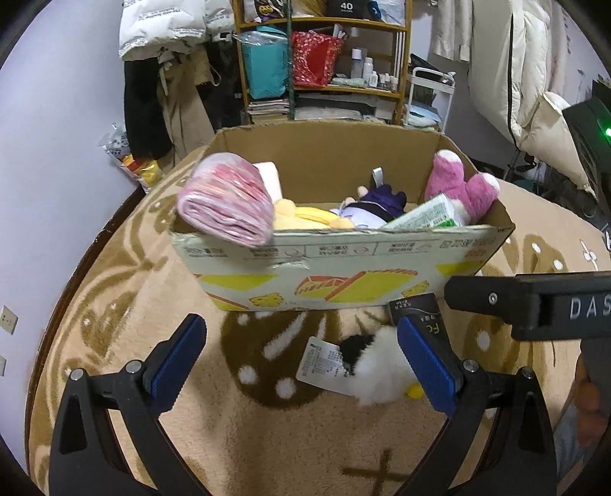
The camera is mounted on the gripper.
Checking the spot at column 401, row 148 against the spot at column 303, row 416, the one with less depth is the spot at column 303, row 416.
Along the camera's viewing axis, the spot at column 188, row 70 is 661 millimeters out.
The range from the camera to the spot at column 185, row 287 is 220 millimeters.
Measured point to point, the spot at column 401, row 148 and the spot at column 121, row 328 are 354 millimeters apart.
